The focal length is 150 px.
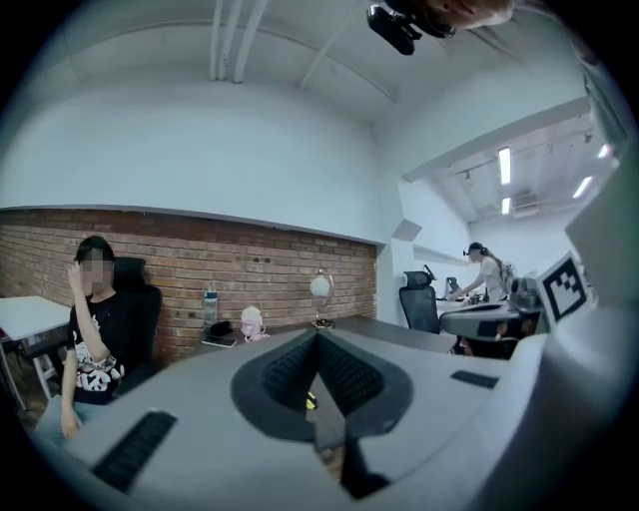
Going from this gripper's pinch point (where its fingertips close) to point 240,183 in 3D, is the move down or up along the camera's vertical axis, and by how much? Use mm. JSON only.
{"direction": "up", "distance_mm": 473}

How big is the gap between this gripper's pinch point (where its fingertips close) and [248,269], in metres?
0.888

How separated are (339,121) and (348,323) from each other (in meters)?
1.983

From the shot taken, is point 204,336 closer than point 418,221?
Yes

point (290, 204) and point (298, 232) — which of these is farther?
point (298, 232)

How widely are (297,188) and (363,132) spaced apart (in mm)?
1390

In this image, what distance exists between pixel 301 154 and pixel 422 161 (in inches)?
44.93

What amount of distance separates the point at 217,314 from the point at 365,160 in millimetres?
1864

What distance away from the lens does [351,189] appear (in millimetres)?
1219

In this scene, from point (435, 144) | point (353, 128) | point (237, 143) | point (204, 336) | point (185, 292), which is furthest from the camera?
point (353, 128)

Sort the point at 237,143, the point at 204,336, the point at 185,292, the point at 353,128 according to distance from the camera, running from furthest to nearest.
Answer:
the point at 353,128 → the point at 237,143 → the point at 185,292 → the point at 204,336

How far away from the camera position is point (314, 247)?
1.129m

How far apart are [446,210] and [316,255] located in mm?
3490

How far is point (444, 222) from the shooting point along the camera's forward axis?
2.456 meters

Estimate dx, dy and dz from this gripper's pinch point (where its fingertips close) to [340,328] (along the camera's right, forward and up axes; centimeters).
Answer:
(14.7, 79.8, -42.9)

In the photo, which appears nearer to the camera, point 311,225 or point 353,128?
point 311,225

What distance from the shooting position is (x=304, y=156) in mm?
1021

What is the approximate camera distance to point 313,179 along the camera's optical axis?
1.033 m

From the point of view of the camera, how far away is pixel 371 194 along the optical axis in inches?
52.99

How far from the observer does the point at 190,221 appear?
73.5 centimetres

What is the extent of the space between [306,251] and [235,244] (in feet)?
1.592

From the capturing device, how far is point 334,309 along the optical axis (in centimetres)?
114.6

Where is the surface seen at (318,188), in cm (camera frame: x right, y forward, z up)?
(0.7, 104.4, 48.6)

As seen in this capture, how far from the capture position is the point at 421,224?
4.487ft

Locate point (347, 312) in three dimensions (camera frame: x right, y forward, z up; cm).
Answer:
(26.0, 120.1, -49.2)

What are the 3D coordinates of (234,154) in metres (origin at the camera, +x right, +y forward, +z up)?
(-0.519, 0.769, 0.631)

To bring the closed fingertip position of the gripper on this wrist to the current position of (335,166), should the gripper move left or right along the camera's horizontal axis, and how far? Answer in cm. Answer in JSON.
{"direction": "right", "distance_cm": 15.3}
